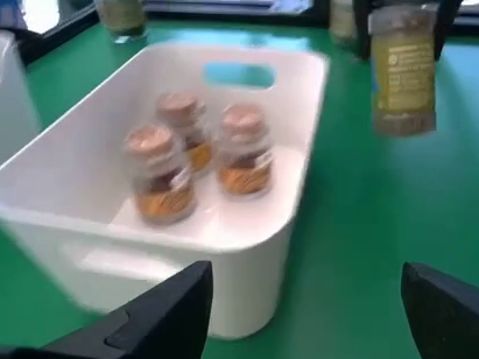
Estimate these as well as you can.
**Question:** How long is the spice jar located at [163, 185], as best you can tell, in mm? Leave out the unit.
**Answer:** 64

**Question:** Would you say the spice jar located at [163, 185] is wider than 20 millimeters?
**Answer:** Yes

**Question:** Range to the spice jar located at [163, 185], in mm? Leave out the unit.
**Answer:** 233

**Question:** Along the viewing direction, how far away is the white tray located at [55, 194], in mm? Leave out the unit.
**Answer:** 207

